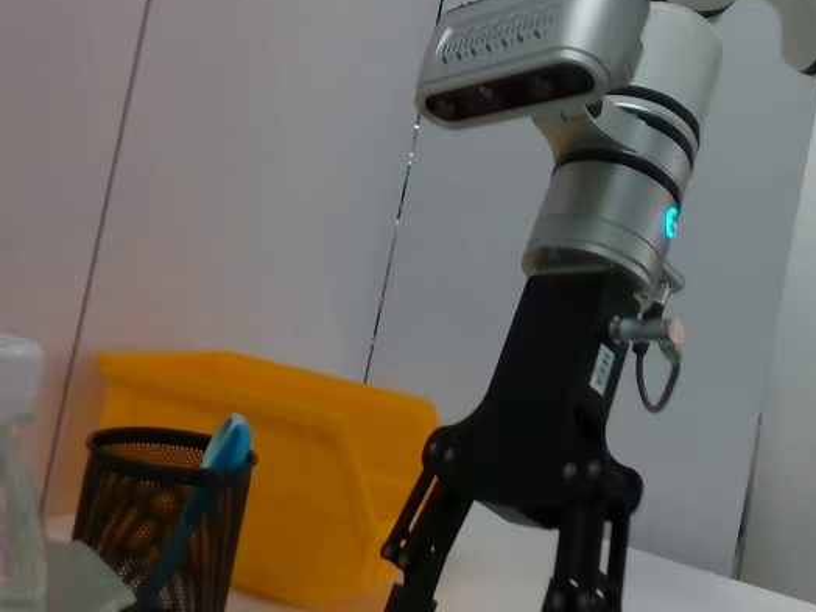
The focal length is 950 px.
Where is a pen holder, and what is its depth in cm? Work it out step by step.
Position in the image: (144, 475)
Endpoints: (78, 508), (238, 533)
Apparent size = sqrt((238 - 78)**2 + (533 - 508)**2) = 162 px
True size ~ 7.5 cm
Depth = focal length * true size / apparent size = 950 * 7.5 / 162 = 44.0 cm
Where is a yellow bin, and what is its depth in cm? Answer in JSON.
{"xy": [337, 441], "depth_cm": 56.1}
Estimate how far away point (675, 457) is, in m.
0.911
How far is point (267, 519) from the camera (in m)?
0.579
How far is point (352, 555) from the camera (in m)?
0.557
